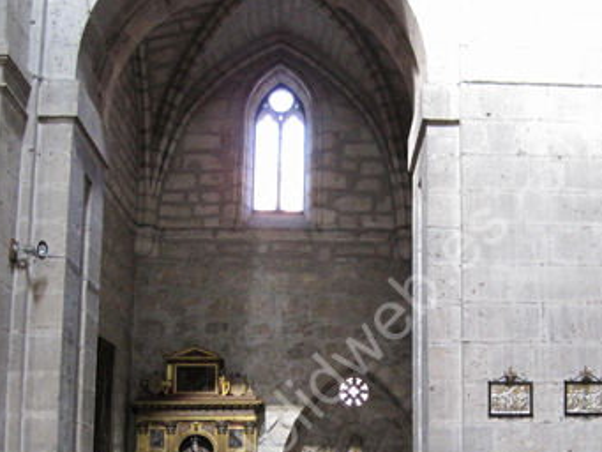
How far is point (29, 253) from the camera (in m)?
9.047
